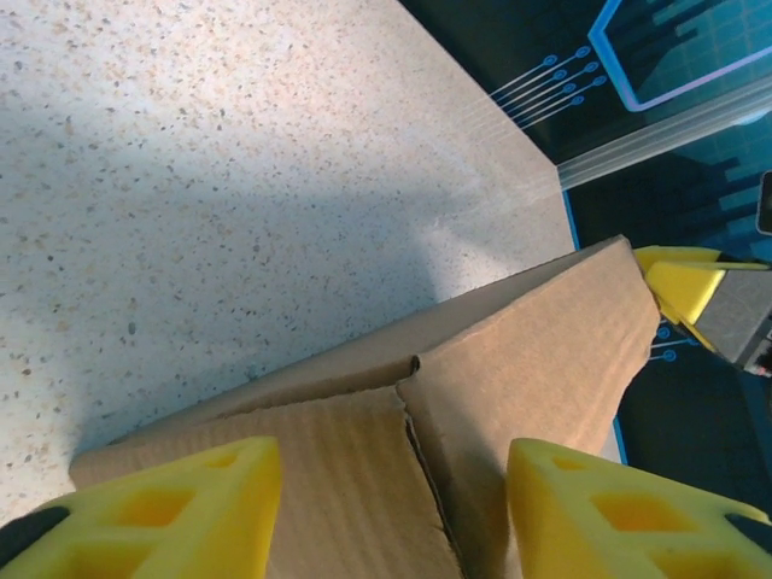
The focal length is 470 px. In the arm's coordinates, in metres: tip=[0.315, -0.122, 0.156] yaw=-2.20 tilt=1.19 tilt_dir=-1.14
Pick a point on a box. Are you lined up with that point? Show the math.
Box: pixel (519, 362)
Where the gripper would land if lowered vertically: (392, 461)
Gap right in the picture ≈ 0.046 m
Gap up in the picture ≈ 0.031 m
Picture right, in the arm's axes = (cos(yaw), sin(yaw)) = (cos(-2.20), sin(-2.20)) = (-0.589, -0.808)
Picture up, in the arm's axes = (-sin(yaw), cos(yaw)) = (0.808, -0.589)
Move = gap right · picture right + gap up · picture up = 0.046 · (-0.589, -0.808) + 0.031 · (0.808, -0.589) = (-0.002, -0.055) m
Goal = tip + move = (0.315, -0.122) + (-0.002, -0.055) = (0.313, -0.177) m
Length of the move = √((-0.002)² + (-0.055)²) = 0.055 m
Lined up (within 0.02 m)? 0.055 ≥ 0.02, so no
